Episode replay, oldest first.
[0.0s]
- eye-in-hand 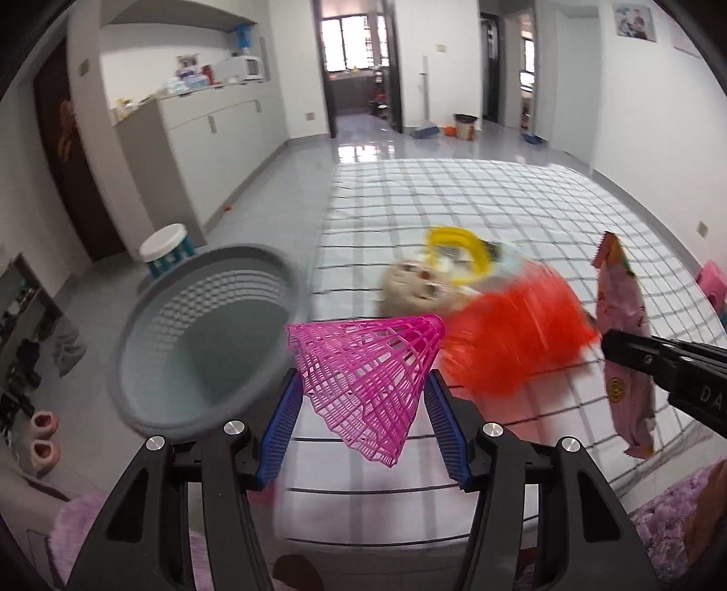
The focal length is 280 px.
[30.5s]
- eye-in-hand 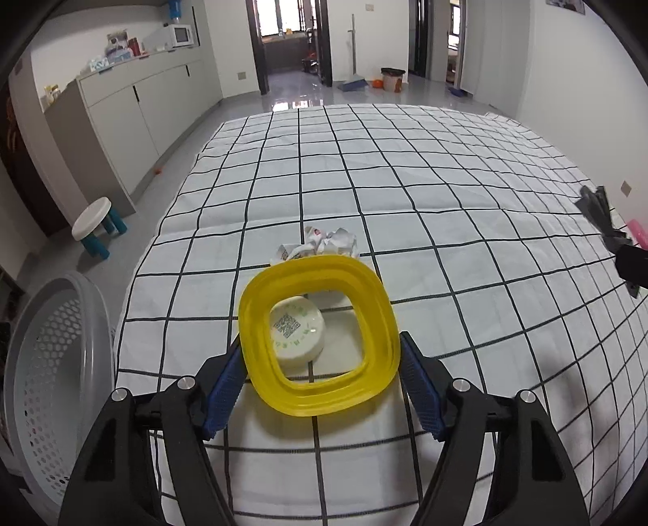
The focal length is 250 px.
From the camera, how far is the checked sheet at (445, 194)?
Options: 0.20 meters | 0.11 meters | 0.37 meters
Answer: 0.20 meters
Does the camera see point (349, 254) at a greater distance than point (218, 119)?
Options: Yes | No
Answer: No
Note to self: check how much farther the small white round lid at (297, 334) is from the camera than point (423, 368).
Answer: 0.04 meters
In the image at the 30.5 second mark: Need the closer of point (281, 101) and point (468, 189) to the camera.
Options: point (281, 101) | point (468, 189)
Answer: point (468, 189)
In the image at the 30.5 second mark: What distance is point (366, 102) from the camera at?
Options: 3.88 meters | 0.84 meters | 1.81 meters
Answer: 1.81 meters
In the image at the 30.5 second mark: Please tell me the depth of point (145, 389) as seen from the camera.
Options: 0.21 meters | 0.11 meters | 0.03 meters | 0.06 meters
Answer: 0.11 meters
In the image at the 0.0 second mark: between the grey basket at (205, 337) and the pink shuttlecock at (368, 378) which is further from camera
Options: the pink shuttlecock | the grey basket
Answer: the grey basket
